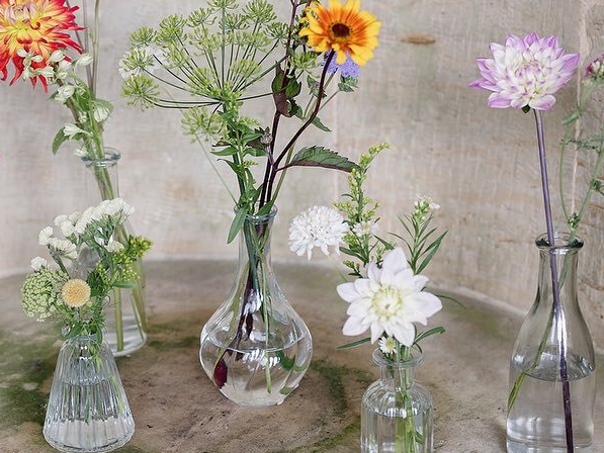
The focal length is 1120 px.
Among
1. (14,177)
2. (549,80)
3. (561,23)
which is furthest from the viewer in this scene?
(14,177)

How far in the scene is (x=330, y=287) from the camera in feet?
5.48

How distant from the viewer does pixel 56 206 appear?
5.55 feet

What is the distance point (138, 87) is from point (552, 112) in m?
0.52

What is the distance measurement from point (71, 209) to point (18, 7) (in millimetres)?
470

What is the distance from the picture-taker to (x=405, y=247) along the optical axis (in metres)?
1.67

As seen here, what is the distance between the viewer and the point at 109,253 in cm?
123

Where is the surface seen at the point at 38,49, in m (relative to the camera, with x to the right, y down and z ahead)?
(-0.31, -0.21, 1.31)

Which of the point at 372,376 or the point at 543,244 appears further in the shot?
the point at 372,376

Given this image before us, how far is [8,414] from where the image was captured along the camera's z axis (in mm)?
1333

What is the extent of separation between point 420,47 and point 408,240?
0.28m

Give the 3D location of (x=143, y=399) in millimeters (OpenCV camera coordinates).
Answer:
(-194, 212, 1370)

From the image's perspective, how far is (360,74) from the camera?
5.24 feet

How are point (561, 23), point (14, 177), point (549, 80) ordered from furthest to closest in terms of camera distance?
point (14, 177) → point (561, 23) → point (549, 80)

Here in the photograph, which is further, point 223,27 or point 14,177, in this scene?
point 14,177

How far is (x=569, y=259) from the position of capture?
117 centimetres

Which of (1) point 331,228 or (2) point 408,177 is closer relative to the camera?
(1) point 331,228

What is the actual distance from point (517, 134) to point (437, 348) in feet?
0.98

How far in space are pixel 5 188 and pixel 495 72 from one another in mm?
813

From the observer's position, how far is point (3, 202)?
166 centimetres

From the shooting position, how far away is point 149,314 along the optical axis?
159 centimetres

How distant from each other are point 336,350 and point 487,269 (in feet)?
0.84

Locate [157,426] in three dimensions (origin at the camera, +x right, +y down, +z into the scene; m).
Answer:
(-0.17, 0.23, 1.32)
